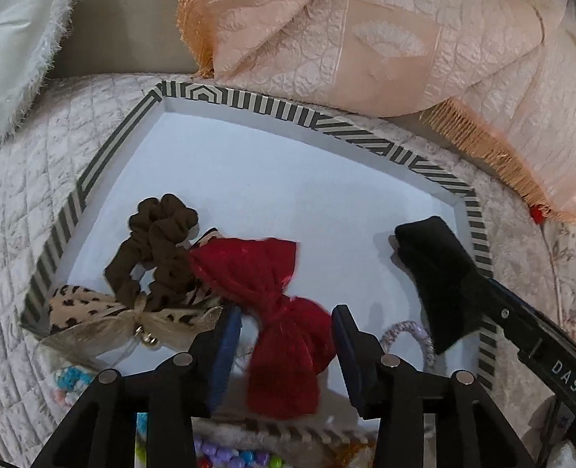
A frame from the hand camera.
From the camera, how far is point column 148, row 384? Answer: 6.4 cm or so.
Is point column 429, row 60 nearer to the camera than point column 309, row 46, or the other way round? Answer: It's point column 429, row 60.
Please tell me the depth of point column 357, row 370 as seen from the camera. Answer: Depth: 7.4 cm.
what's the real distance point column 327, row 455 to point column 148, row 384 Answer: Roughly 13.2 cm.
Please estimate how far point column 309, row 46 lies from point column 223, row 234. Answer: Just about 22.1 cm.
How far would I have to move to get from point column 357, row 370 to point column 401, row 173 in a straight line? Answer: Straight line: 21.1 cm.
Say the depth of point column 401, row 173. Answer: Point column 401, row 173 sits about 23.4 cm away.
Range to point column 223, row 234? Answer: It's roughly 17.4 cm from the lens.
